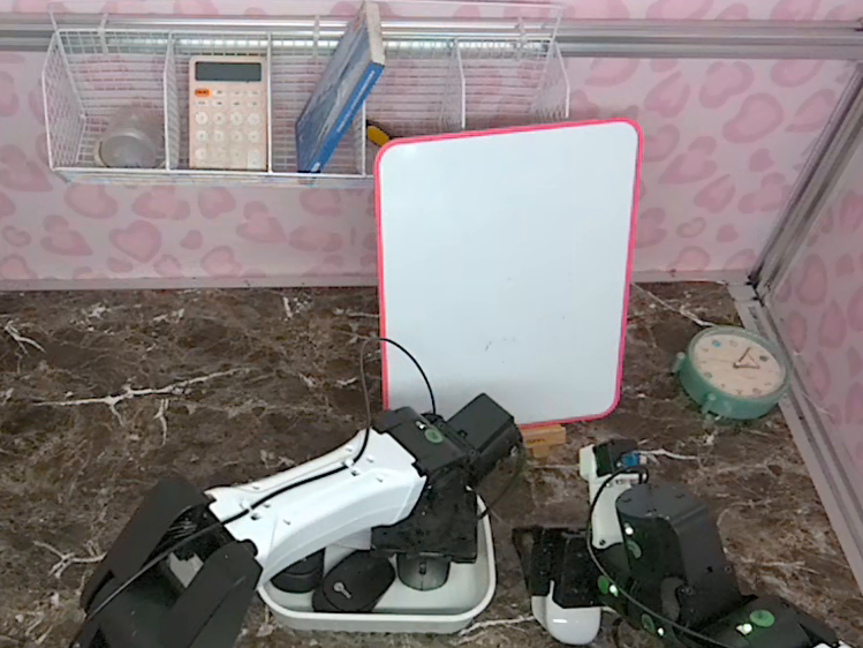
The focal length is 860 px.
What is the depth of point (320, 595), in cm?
90.8
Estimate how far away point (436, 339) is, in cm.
95.1
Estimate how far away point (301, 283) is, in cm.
125.9
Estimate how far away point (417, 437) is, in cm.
69.0
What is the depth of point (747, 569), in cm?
94.9
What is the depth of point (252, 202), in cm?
117.5
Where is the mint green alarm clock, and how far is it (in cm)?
(728, 374), 109.0 cm
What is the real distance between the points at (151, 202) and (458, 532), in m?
0.621
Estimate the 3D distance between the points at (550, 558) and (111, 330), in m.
0.681
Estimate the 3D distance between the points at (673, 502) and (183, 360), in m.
0.677
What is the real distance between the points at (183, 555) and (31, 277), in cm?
79.1
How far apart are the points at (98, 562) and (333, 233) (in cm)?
54.6
